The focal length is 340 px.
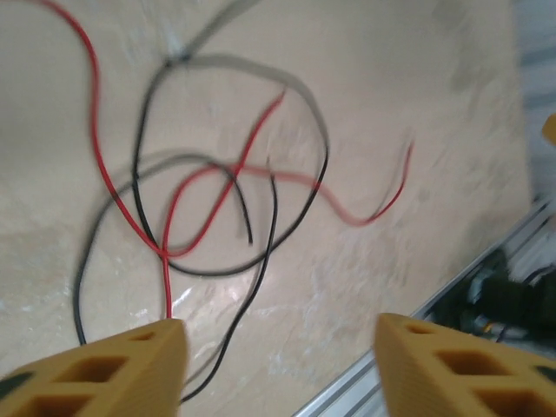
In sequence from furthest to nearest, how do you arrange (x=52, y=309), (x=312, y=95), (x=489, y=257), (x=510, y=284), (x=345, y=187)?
1. (x=489, y=257)
2. (x=510, y=284)
3. (x=345, y=187)
4. (x=312, y=95)
5. (x=52, y=309)

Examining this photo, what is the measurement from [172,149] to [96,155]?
0.046m

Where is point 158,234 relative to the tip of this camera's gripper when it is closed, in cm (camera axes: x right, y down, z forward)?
(-7.6, -1.6, 12.7)

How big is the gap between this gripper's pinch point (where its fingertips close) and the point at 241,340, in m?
0.180

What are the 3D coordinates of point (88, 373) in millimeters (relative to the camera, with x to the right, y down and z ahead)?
(-40, 36, 72)

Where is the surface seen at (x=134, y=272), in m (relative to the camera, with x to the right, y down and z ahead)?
(-0.088, 0.042, 0.212)

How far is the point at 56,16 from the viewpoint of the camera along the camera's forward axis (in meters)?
0.186

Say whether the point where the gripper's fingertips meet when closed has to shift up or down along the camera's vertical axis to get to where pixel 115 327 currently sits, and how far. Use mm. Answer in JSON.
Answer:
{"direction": "down", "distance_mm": 40}

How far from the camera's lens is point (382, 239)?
353 millimetres

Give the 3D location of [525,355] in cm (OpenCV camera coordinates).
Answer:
(4.9, 2.9, 6.6)

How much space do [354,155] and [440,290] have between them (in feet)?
0.734

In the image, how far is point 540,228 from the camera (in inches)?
24.18

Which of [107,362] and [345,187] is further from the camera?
[345,187]

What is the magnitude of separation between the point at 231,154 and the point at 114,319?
0.134 meters

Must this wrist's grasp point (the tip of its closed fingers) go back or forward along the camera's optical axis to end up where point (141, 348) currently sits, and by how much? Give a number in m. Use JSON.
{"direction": "back", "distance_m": 0.020}

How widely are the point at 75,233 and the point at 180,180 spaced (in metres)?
0.070

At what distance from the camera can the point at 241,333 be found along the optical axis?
25.8cm

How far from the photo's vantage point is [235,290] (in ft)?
0.833

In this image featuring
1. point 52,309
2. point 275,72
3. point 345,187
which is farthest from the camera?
point 345,187

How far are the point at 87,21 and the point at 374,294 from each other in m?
0.328

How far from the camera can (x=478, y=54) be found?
465 mm

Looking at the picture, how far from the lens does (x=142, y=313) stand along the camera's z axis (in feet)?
0.707

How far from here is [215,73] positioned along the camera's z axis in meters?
0.241

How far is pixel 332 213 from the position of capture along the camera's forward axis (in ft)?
1.017

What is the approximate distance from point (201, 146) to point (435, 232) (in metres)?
0.313

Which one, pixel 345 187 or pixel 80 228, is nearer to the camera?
pixel 80 228

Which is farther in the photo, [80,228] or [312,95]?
[312,95]
